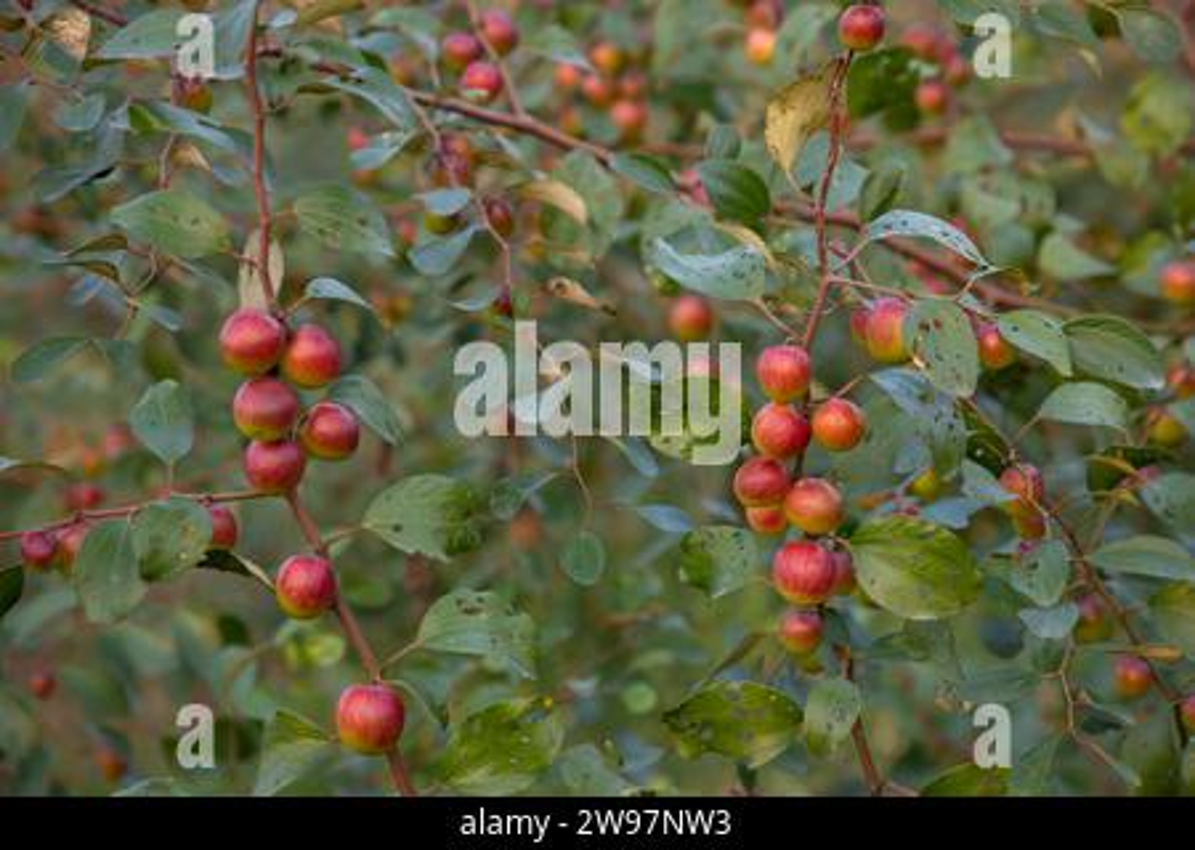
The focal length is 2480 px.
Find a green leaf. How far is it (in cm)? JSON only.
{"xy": [736, 723], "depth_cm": 95.3}
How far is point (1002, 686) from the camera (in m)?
0.991
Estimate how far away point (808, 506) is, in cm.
91.3
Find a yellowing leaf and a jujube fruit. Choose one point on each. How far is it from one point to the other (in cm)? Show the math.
Yellowing leaf: pixel (797, 115), depth: about 92.1 cm
Jujube fruit: pixel (370, 718), depth: about 92.3 cm
Offset in the image plane: about 27.4 cm
Depth offset = 92.3 - 92.1 = 0.2 cm
Total distance = sqrt(offset in the image plane^2 + depth offset^2) = sqrt(27.4^2 + 0.2^2) = 27.4 cm
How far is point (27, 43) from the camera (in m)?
0.992
